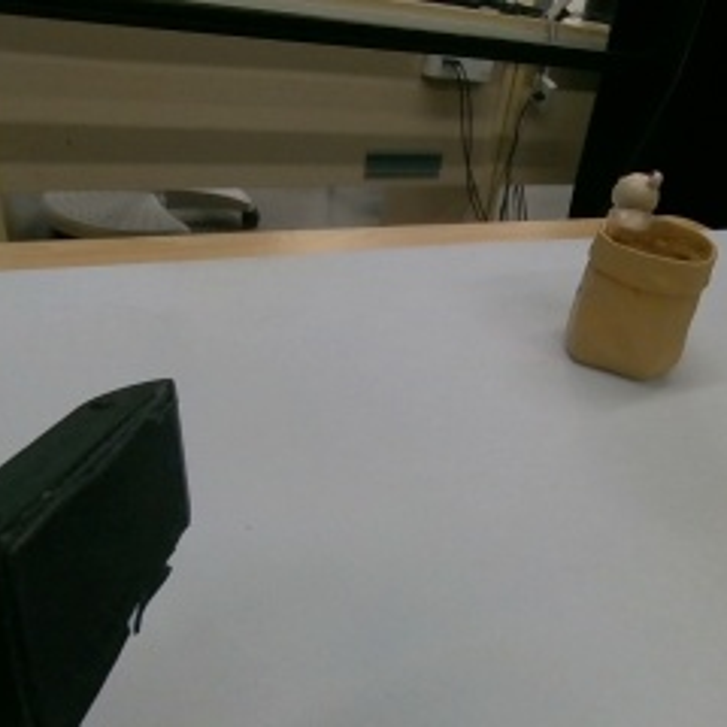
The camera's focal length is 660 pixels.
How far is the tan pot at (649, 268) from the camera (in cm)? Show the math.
True size ≈ 6.1 cm
Edges: (585, 276), (695, 310)
Size in pixels = √((695 - 585)² + (310 - 276)²) = 115 px
Distance from the camera = focal length × true size / size in pixels = 660 × 6.1 / 115 = 35.0 cm
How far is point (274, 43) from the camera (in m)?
1.31
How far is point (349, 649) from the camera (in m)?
0.21
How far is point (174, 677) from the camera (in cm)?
19.1
